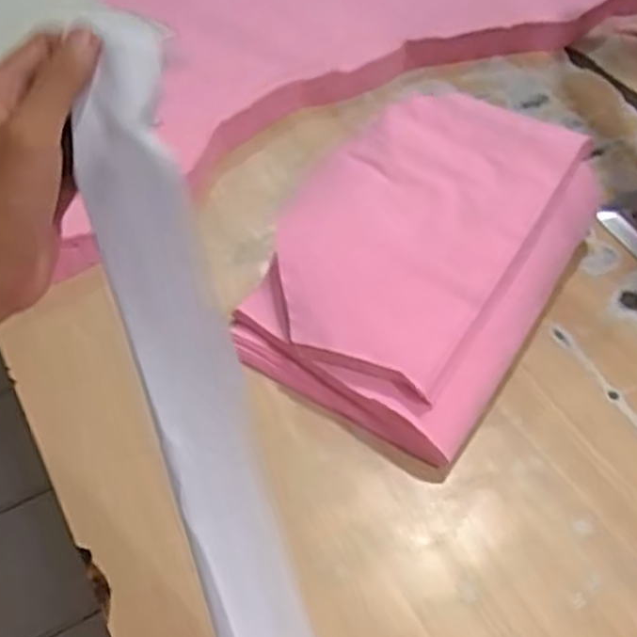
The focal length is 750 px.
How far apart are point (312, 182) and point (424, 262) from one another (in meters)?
0.18

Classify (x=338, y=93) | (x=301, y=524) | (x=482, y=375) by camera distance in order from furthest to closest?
(x=338, y=93)
(x=482, y=375)
(x=301, y=524)

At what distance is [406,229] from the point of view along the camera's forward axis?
0.81 metres

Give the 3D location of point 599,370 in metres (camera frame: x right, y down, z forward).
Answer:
(0.312, 0.057, 0.827)

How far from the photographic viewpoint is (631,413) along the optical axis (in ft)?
2.60

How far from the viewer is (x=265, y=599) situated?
524mm

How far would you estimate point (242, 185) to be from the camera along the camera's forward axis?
1.01m

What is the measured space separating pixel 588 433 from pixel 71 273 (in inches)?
24.74

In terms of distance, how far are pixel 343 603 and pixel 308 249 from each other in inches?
14.58

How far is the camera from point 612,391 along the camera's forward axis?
0.81 m

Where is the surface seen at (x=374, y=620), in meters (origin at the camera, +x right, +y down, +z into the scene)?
(0.048, 0.262, 0.643)

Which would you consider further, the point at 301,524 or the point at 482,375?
the point at 482,375

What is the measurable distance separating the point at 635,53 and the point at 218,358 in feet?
3.74

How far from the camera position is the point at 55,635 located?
1435mm

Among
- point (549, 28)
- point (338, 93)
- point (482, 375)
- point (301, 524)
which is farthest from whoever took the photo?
point (549, 28)

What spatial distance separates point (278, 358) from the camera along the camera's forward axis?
0.80m

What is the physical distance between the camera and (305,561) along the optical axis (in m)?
0.67

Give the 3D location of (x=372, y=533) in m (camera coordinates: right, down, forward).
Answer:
(0.050, 0.200, 0.692)

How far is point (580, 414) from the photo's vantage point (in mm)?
777

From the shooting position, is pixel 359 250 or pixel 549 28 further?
pixel 549 28

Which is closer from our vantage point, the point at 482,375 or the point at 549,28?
the point at 482,375

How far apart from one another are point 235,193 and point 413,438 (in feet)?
1.40

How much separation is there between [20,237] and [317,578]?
431mm
